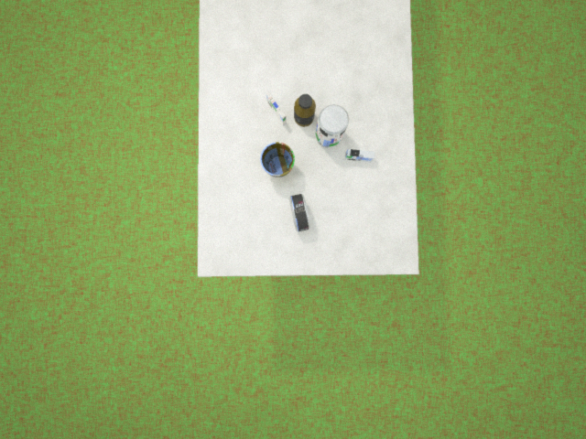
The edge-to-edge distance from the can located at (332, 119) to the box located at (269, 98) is 2.9 in.
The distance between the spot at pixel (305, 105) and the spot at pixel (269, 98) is 4.1 in.
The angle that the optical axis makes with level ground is 86°.
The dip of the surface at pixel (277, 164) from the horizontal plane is 0°.
